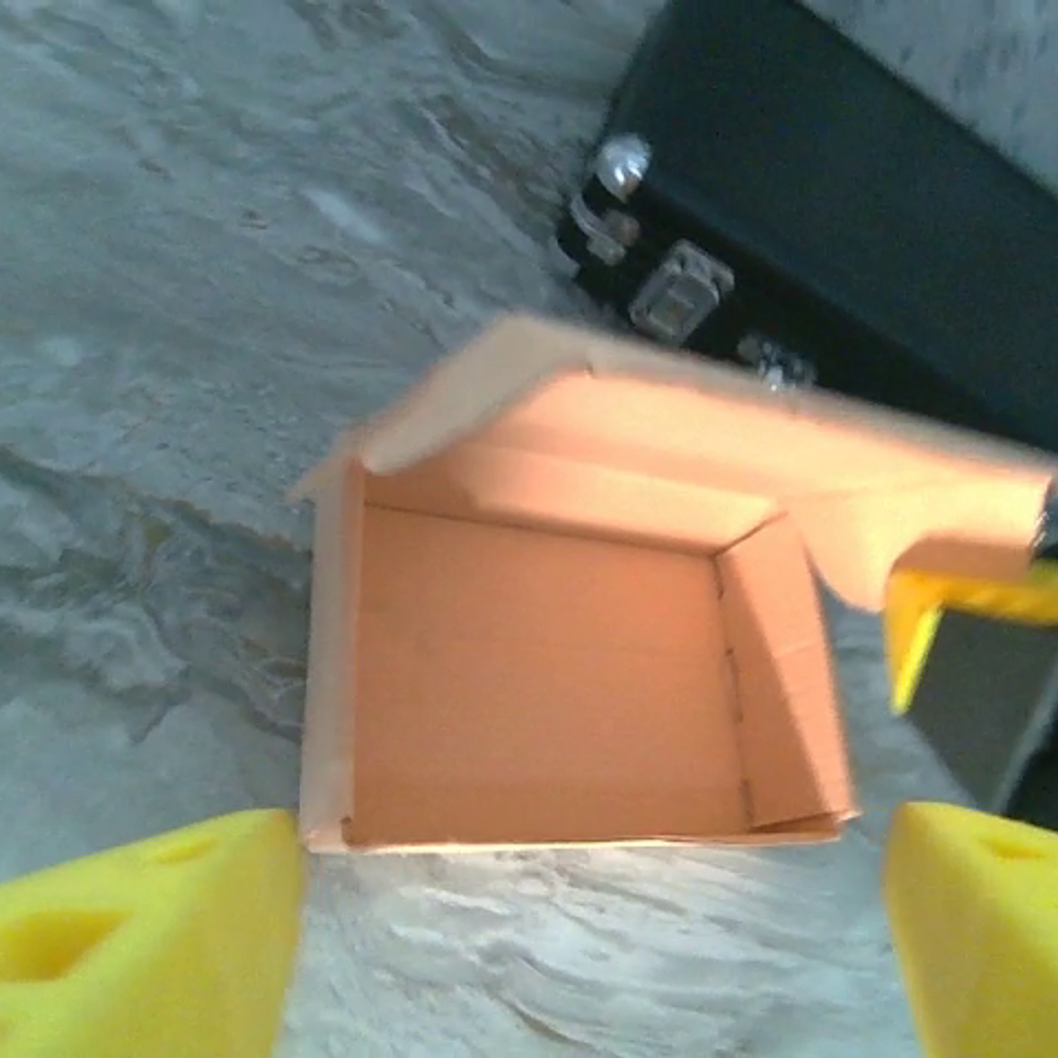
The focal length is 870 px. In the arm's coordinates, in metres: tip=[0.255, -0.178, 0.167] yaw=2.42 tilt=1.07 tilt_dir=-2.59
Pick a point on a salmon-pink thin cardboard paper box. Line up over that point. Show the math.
Salmon-pink thin cardboard paper box: at (569, 638)
Spot straight below the gripper: (293, 959)
Error right in the picture ≈ 0.068 m
Error up in the picture ≈ 0.094 m
Picture right, in the arm's axes = (cos(yaw), sin(yaw)) = (cos(2.42), sin(2.42)) = (-0.751, 0.661)
Picture up, in the arm's axes = (-sin(yaw), cos(yaw)) = (-0.661, -0.751)
Move = error right * picture right + error up * picture up = 0.068 * (-0.751, 0.661) + 0.094 * (-0.661, -0.751) = (-0.113, -0.026) m
New position = tip + move = (0.255, -0.178) + (-0.113, -0.026) = (0.142, -0.204) m
Distance to move = sqrt((-0.113)^2 + (-0.026)^2) = 0.116 m
Lined up before the move (within 0.02 m)? 0.116 >= 0.02, so no
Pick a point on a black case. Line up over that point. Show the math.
Black case: at (783, 214)
Spot straight below the gripper: (293, 959)
Error right in the picture ≈ 0.125 m
Error up in the picture ≈ 0.258 m
Picture right, in the arm's axes = (cos(yaw), sin(yaw)) = (cos(2.42), sin(2.42)) = (-0.751, 0.661)
Picture up, in the arm's axes = (-sin(yaw), cos(yaw)) = (-0.661, -0.751)
Move = error right * picture right + error up * picture up = 0.125 * (-0.751, 0.661) + 0.258 * (-0.661, -0.751) = (-0.264, -0.111) m
New position = tip + move = (0.255, -0.178) + (-0.264, -0.111) = (-0.009, -0.289) m
Distance to move = sqrt((-0.264)^2 + (-0.111)^2) = 0.286 m
Lined up before the move (within 0.02 m)? 0.286 >= 0.02, so no
